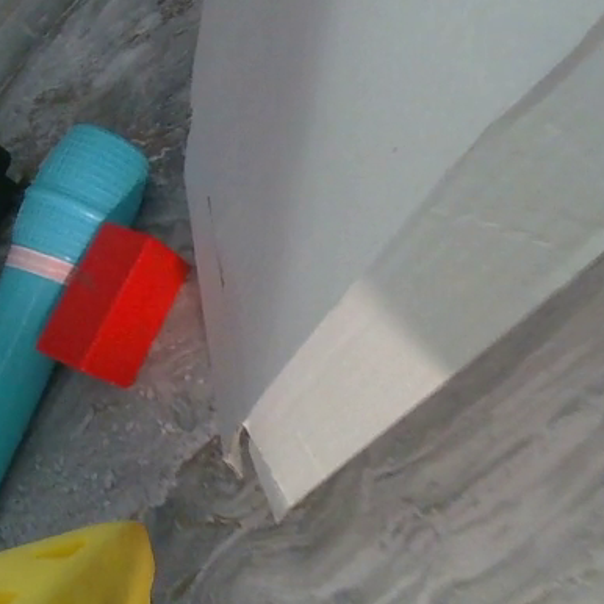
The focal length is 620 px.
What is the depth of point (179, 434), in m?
0.25
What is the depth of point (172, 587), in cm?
22.4
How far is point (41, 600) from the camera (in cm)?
6.7
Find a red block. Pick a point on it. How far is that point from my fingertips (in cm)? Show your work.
Where the fingertips would meet: pixel (377, 554), depth ~ 9.3 cm
Red block: pixel (108, 315), depth ~ 24.0 cm
Forward = object depth - fingertip depth = 24.0 - 9.3 = 14.7 cm
Right of the fingertips ~ -10.3 cm
Down from the fingertips ~ -3.8 cm
Total distance = sqrt(forward**2 + right**2 + down**2) = sqrt(14.7**2 + (-10.3)**2 + (-3.8)**2) = 18.3 cm
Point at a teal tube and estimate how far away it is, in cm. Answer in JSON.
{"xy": [88, 185], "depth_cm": 25.7}
